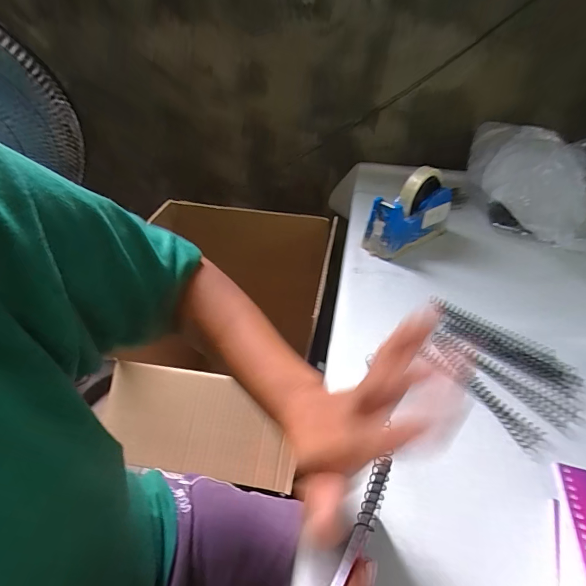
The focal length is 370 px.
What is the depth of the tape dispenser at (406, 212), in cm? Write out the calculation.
Edge pixels: (364, 249), (450, 188)
Actual span: about 17.2 cm
Span in the image = sqrt((450 - 364)^2 + (249 - 188)^2) = 105 px
Depth = focal length * actual span / span in the image = 370 * 17.2 / 105 = 60.6 cm
